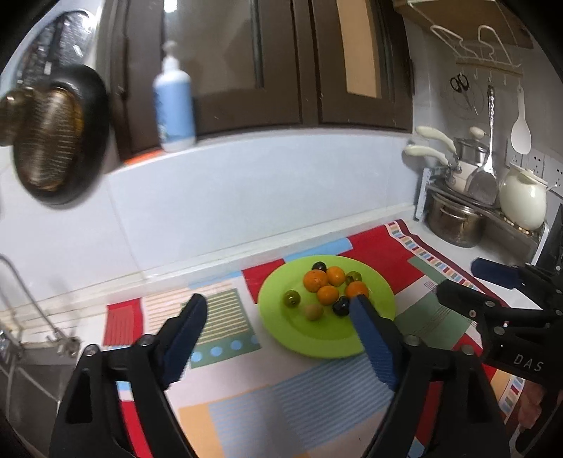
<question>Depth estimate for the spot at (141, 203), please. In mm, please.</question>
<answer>288 mm.</answer>
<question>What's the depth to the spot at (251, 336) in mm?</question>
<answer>292 mm.</answer>
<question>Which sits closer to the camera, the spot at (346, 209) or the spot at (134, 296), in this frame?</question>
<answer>The spot at (134, 296).</answer>
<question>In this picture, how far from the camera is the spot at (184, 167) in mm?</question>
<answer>293 mm.</answer>
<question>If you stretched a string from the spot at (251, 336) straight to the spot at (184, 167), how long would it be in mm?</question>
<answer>271 mm.</answer>
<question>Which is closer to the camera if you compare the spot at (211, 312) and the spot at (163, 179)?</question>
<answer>The spot at (163, 179).</answer>
